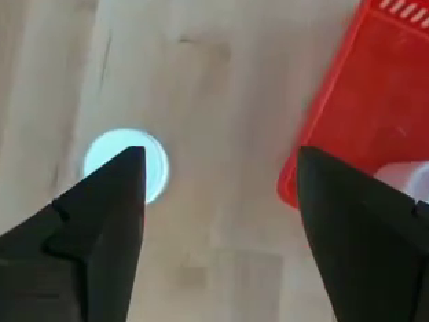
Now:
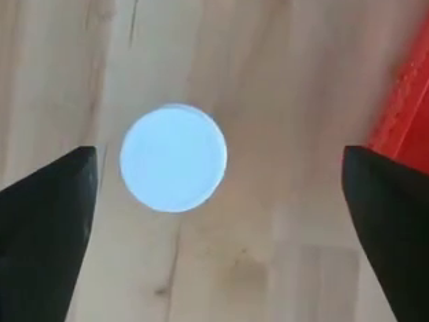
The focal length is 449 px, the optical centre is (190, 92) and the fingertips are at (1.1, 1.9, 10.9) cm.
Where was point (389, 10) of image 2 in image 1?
[307, 60]
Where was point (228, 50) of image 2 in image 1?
[179, 91]
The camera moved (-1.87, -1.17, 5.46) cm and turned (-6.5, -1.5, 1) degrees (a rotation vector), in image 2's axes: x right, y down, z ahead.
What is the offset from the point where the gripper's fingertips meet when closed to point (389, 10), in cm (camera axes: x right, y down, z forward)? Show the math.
Match in image 1: (307, 60)
Lens distortion: small
Without the rotation = (307, 60) rotated by (6.5, 1.5, -1) degrees = (320, 6)
Parallax in x = 320 − 389 = -69 px
Pixels from centre = 320 − 190 = 130 px
Depth = (focal length × move right − pixels from centre × move ahead) / parallax = (449 × (-1.87) − 130 × 5.46) / (-69) = (-839.63 − 709.8) / (-69) = -1549.43 / (-69) = 22.5 cm
Right of the camera ≈ 10.1 cm
Down from the camera ≈ -4.2 cm
From the fingertips = (right, down, depth) − fingertips = (10.1, -4.2, 22.5) − (1.1, 1.9, 10.9) = (9.0, -6.1, 11.6) cm
Would closing now pinch that exact spot? no
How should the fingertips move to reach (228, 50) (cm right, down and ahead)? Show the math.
Match in image 1: (179, 91)
Lens distortion: small
Without the rotation = (179, 91) rotated by (6.5, 1.5, -1) degrees = (190, 40)
Parallax in x = 190 − 228 = -38 px
Pixels from centre = 190 − 190 = 0 px
Depth = (focal length × move right − pixels from centre × move ahead) / parallax = (449 × (-1.87) − 0 × 5.46) / (-38) = (-839.63 − 0) / (-38) = -839.63 / (-38) = 22.1 cm
Right of the camera = (x − centre x) × depth / focal length = (228 − 190) × 22.1 / 449 = 1.9 cm
Down from the camera = (y − centre y) × depth / focal length = (50 − 92) × 22.1 / 449 = -2.1 cm
From the fingertips = (right, down, depth) − fingertips = (1.9, -2.1, 22.1) − (1.1, 1.9, 10.9) = (0.8, -4.0, 11.2) cm
Would closing now pinch that exact spot? no
